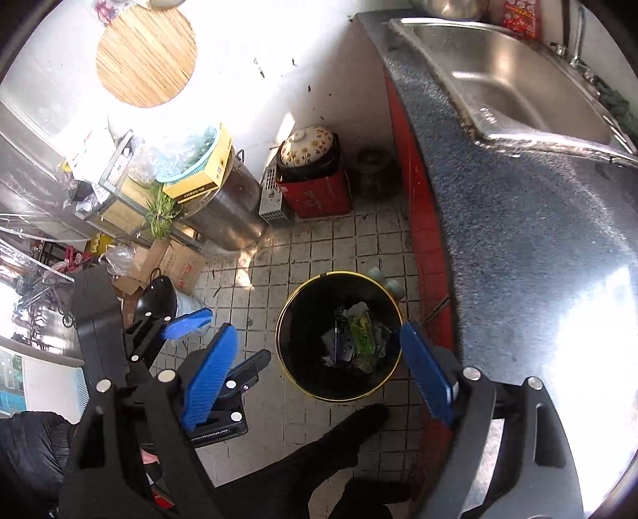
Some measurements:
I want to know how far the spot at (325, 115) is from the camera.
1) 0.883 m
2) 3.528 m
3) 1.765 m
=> 1)
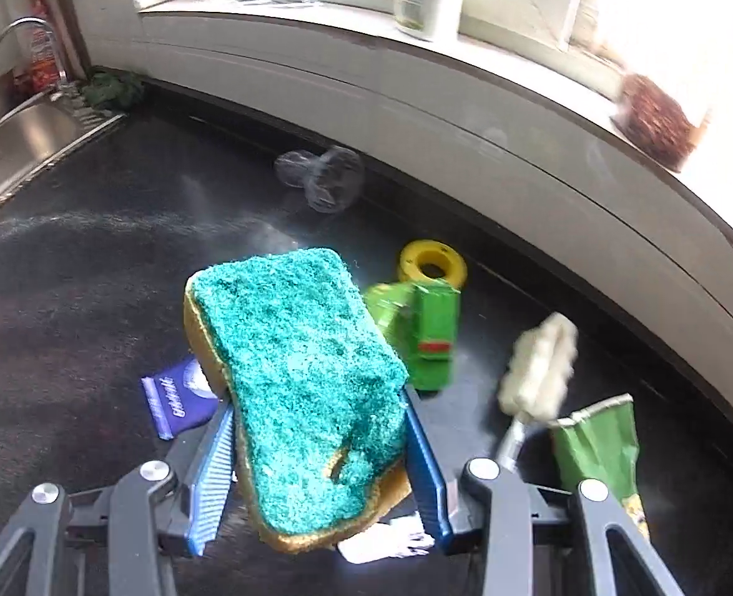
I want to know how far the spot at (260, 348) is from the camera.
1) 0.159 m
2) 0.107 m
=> 2)
